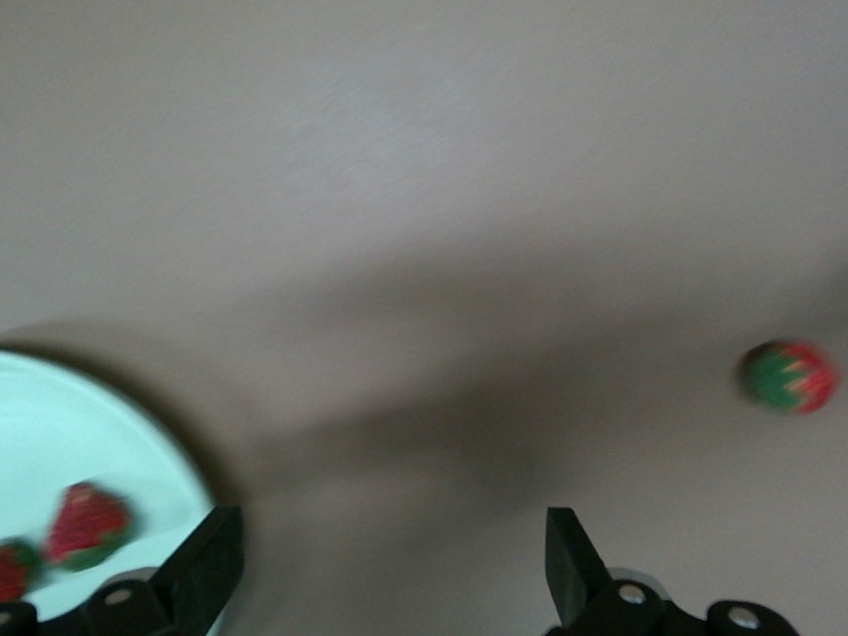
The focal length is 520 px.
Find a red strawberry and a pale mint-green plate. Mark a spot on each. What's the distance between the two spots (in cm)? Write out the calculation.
Red strawberry: at (93, 526), depth ≈ 22.9 cm
Pale mint-green plate: at (69, 429), depth ≈ 23.8 cm
Gap in the image plane ≈ 4.5 cm
Depth gap = 23.8 - 22.9 = 0.9 cm
Total distance = √(gap in the image plane² + depth gap²) = √(4.5² + 0.9²) = 4.6 cm
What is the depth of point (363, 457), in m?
0.25
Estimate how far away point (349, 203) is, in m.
0.22
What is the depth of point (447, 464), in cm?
25.0
